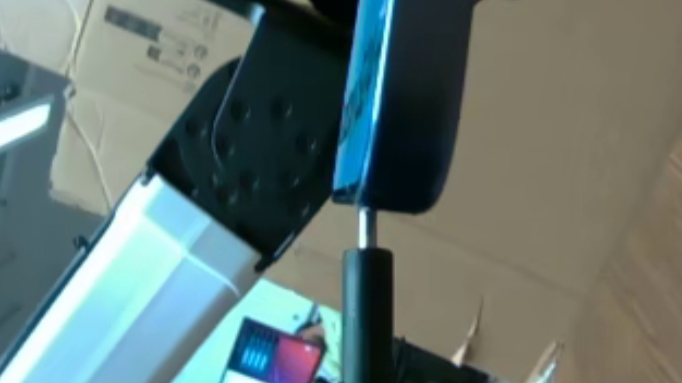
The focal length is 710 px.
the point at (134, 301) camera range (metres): 0.271
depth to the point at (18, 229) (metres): 4.060
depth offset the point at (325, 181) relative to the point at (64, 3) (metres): -0.582
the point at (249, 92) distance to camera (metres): 0.235
